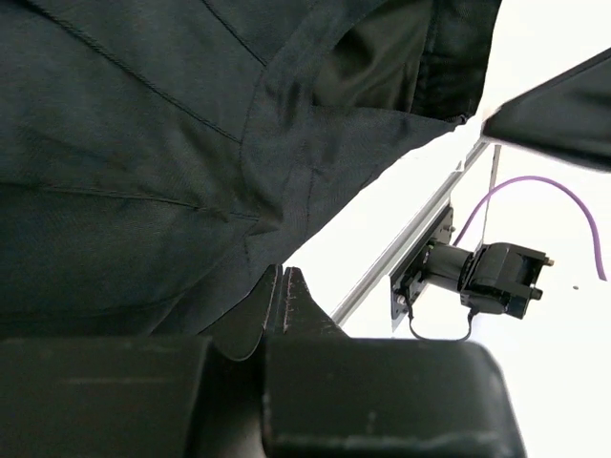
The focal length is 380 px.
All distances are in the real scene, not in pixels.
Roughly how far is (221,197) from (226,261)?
4.9 cm

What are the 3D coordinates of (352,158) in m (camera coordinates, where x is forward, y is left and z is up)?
(0.214, -0.031, 0.042)

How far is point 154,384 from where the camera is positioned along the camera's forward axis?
0.03 metres

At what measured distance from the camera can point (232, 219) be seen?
0.505 feet

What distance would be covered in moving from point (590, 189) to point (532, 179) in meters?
0.09

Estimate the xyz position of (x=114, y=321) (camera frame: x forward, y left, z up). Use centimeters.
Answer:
(12.4, 6.1, -2.9)

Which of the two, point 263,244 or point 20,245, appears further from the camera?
point 263,244

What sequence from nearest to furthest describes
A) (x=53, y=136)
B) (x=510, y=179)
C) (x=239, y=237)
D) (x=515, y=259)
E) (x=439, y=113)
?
(x=53, y=136) < (x=239, y=237) < (x=439, y=113) < (x=515, y=259) < (x=510, y=179)

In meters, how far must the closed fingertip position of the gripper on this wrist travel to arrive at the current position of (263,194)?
0.05

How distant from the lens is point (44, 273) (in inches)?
4.09

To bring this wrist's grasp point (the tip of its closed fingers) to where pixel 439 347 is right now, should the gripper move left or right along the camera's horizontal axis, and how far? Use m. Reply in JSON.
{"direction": "right", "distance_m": 0.018}

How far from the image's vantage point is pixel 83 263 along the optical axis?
0.362ft

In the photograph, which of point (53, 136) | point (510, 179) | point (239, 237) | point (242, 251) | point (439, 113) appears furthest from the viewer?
point (510, 179)

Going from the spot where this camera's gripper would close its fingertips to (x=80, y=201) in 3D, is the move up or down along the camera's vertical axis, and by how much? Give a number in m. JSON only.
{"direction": "up", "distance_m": 0.025}

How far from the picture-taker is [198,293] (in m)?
0.18

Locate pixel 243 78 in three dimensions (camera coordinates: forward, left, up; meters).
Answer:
(0.167, 0.024, 0.069)

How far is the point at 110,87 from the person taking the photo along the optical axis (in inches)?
4.33

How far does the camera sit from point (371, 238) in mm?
403

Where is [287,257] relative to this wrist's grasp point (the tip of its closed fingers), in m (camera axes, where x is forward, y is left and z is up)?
(0.076, 0.001, 0.002)

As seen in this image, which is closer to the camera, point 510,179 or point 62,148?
point 62,148

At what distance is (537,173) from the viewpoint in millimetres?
677

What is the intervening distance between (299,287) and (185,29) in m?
0.10

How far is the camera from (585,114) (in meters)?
0.19

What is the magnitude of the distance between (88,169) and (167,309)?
0.208 ft

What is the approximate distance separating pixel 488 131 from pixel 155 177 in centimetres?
18.9

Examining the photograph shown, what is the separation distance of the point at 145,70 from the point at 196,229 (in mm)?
56

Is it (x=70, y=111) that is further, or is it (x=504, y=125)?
(x=504, y=125)
